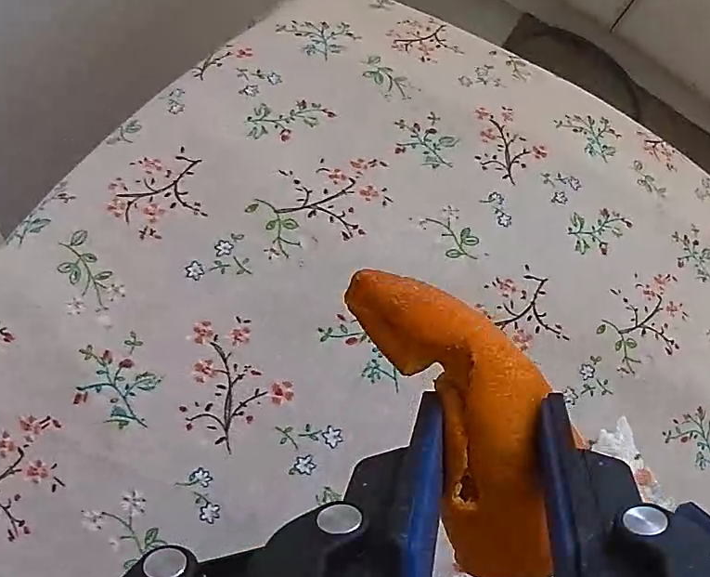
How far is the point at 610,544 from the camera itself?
6.8cm

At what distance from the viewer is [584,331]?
30.5cm

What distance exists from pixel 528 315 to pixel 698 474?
14.5cm

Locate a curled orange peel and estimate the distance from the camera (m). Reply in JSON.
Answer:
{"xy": [469, 380], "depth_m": 0.106}

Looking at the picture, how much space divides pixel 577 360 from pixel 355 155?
17.3 cm

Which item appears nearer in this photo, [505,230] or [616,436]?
[616,436]

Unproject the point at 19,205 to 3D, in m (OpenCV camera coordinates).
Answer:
(-0.308, -0.068, 0.449)

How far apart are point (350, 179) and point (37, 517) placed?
23.8cm

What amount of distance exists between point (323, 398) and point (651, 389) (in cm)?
19.1

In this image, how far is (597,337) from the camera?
30.4 centimetres

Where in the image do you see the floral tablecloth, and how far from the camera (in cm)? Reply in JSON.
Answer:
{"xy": [217, 242], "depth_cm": 28.5}

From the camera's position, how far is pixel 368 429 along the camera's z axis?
260 mm

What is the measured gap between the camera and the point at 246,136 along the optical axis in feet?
1.048

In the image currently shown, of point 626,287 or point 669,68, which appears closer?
point 626,287

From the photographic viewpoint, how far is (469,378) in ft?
0.347

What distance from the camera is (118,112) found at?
520 mm

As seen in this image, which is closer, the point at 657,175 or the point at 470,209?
the point at 470,209

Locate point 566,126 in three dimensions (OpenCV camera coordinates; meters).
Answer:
(0.144, -0.114, 0.369)

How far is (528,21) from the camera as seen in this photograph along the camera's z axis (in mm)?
908
